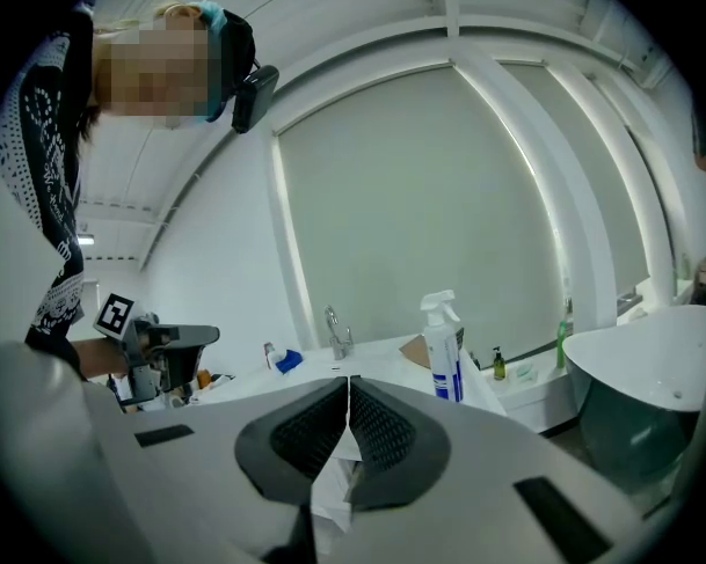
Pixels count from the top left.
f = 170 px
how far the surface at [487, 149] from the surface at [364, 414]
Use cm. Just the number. 132.8
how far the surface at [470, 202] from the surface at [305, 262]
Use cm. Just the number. 102.9
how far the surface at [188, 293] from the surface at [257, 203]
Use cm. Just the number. 128.1
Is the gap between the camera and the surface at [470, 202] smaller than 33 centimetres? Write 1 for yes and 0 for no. 0
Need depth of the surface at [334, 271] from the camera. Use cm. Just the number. 103.6
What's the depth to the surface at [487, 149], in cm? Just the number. 73.5
